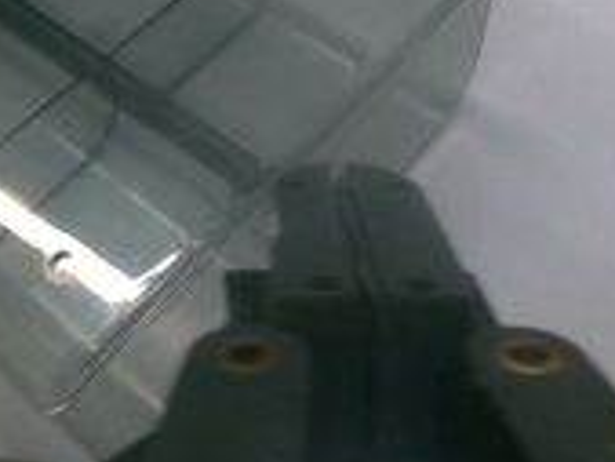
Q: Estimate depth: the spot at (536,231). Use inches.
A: approximately 7.0 inches
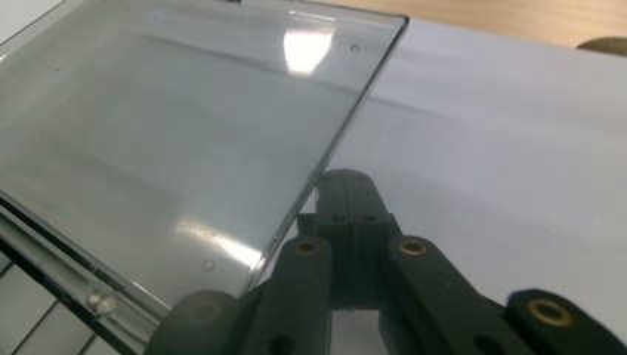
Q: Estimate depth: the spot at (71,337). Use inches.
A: approximately 4.6 inches
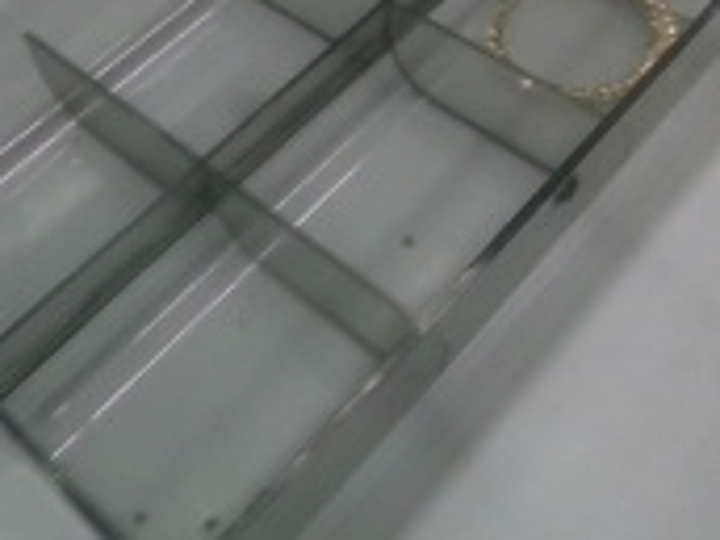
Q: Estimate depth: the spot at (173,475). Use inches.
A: approximately 6.7 inches
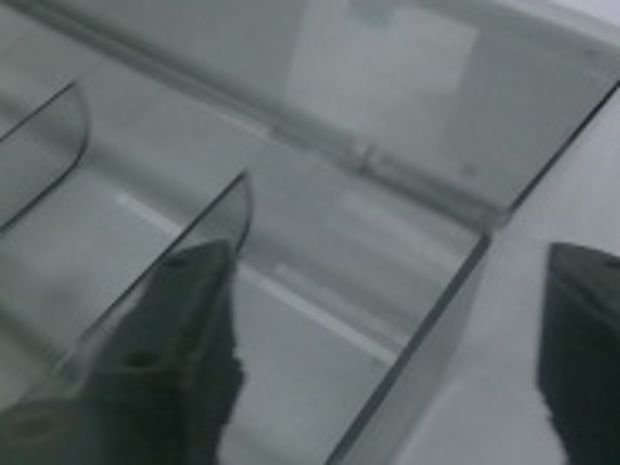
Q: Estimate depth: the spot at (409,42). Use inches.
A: approximately 9.4 inches
